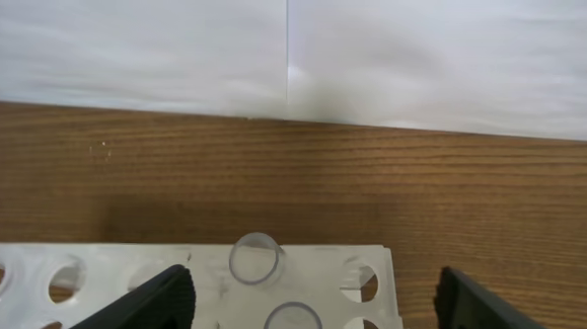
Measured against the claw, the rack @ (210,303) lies left.
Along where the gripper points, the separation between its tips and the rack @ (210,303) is 1.6 centimetres.
